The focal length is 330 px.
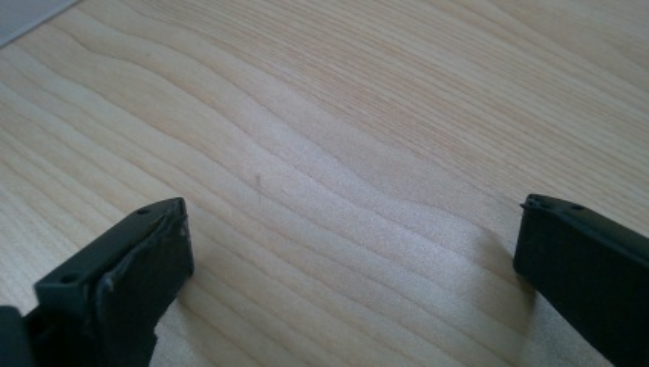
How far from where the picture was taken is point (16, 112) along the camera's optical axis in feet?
0.40

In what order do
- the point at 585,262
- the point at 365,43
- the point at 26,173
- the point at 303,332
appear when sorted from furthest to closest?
the point at 365,43
the point at 26,173
the point at 303,332
the point at 585,262

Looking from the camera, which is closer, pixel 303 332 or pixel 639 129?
pixel 303 332

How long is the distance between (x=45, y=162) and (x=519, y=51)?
0.18 metres

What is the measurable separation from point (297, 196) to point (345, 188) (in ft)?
0.05

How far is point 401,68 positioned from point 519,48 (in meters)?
0.05

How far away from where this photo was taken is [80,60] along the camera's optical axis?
5.27 inches

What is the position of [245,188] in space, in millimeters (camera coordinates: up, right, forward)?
(-1, -25, 108)

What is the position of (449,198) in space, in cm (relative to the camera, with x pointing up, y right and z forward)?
(-0.4, 4.0, 10.6)

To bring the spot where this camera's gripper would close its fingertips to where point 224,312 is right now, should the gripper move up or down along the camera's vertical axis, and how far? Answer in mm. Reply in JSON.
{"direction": "down", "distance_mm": 27}

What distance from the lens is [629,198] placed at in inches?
4.17

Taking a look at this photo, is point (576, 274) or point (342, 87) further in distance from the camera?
point (342, 87)

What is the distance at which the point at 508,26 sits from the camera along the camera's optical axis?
14.2 centimetres

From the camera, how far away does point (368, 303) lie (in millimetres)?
92

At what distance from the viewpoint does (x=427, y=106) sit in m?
0.12

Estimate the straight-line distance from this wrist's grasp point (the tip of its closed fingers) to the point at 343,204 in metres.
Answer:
0.008

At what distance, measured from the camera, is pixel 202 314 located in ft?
0.30

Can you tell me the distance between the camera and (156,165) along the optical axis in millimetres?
112

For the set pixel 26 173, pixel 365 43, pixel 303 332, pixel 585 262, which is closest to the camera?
pixel 585 262

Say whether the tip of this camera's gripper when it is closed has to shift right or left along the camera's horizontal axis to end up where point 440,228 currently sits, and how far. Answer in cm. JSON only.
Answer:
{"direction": "right", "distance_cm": 2.7}

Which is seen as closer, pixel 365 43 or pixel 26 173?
pixel 26 173

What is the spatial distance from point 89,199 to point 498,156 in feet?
0.45

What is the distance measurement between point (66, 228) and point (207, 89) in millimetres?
66

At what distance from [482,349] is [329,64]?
0.358ft

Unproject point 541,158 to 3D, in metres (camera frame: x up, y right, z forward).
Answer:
(0.009, 0.074, 0.113)

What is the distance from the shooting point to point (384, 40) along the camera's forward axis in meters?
0.14

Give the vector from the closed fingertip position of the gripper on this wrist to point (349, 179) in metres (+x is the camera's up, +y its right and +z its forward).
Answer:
(0.010, 0.000, -0.003)
